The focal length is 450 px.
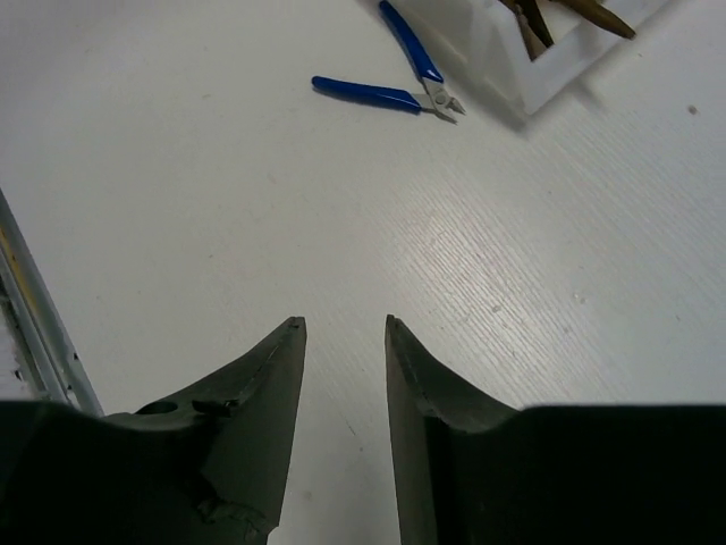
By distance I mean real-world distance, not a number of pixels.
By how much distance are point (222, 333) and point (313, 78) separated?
21.4 cm

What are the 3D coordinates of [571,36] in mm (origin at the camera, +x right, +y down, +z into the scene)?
(136, -159, 288)

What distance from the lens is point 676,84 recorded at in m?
0.314

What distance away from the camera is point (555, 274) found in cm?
30.2

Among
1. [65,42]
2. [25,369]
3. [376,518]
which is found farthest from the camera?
[65,42]

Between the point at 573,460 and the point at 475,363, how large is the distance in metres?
0.278

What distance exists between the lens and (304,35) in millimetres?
378

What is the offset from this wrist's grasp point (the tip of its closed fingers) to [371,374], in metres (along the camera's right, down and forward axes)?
(0.012, 0.049, 0.160)

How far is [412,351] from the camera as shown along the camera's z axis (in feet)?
0.368

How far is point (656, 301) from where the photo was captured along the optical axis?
288 mm

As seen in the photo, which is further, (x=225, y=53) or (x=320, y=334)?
(x=225, y=53)

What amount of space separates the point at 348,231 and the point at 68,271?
0.242 meters

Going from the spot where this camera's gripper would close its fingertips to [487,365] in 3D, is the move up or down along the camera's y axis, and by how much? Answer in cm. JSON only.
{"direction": "down", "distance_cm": 4.1}

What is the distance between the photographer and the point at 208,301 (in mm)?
342

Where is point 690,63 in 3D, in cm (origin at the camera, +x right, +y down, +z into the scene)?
(23.4, -15.5, 31.5)

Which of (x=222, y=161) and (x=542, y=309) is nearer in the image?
(x=542, y=309)

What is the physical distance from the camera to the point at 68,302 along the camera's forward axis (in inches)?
14.34

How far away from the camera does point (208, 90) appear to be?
38.3 centimetres

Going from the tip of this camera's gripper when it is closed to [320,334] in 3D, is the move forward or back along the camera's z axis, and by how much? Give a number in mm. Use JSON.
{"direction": "forward", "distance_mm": 172}

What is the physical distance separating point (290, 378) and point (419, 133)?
0.265 meters

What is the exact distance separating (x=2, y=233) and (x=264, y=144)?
0.256 meters

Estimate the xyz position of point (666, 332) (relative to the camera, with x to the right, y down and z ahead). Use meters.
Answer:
(0.196, 0.034, 0.283)

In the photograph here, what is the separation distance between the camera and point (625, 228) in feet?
0.986

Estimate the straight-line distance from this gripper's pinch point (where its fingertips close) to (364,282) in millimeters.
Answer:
175

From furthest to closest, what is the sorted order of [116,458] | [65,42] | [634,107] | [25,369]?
[65,42]
[25,369]
[634,107]
[116,458]

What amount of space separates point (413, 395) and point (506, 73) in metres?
0.283
